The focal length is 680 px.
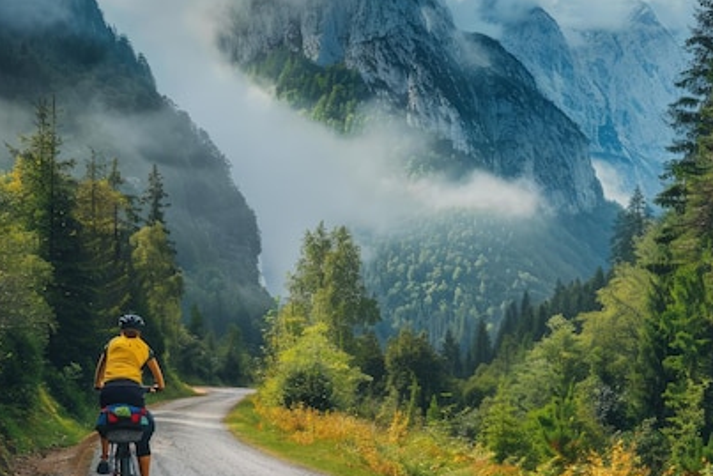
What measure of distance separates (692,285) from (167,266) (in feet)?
147

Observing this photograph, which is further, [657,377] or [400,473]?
[657,377]

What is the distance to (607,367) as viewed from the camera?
155 ft

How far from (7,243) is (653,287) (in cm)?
3207

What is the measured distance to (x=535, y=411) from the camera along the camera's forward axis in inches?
917

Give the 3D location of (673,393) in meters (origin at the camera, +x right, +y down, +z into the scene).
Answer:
(15.51, 7.62, 33.27)

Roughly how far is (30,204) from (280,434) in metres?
20.2

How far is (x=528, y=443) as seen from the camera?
23375mm

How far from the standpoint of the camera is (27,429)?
21298 millimetres

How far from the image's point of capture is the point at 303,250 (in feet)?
212

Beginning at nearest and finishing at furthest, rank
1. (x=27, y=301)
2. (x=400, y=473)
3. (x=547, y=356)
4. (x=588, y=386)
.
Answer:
(x=400, y=473) < (x=27, y=301) < (x=588, y=386) < (x=547, y=356)

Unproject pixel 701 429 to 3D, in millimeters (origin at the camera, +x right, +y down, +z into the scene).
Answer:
(16409, 9086, 32305)

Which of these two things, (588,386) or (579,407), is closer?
(579,407)

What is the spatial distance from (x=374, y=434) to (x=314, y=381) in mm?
9704

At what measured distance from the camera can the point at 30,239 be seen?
30.2 metres

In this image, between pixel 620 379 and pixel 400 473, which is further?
pixel 620 379

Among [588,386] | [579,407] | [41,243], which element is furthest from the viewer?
[588,386]

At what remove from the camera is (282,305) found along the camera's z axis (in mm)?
62536

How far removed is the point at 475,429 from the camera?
56933mm

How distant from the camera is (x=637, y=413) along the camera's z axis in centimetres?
3822

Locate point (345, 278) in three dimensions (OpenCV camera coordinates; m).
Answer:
(-0.96, 3.71, 62.13)

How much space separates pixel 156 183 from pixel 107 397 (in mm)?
62999

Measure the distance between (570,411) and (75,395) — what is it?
23.0m
